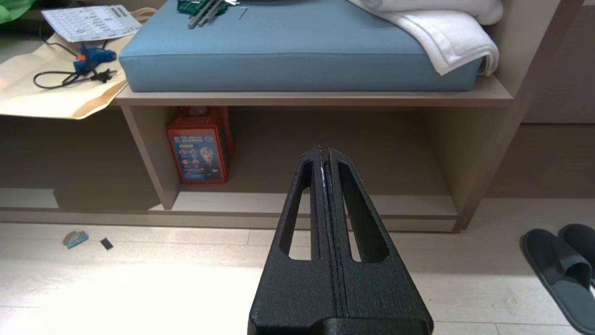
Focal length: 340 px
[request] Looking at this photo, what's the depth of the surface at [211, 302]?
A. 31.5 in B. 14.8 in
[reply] A
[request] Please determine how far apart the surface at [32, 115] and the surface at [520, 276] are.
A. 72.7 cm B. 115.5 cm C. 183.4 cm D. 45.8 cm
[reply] B
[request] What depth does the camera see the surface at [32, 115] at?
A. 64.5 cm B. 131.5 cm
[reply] A
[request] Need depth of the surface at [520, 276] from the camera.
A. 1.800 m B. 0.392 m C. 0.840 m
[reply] C
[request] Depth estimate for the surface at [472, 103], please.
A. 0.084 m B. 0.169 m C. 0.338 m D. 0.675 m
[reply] D
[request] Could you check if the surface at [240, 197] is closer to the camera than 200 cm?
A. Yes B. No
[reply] A
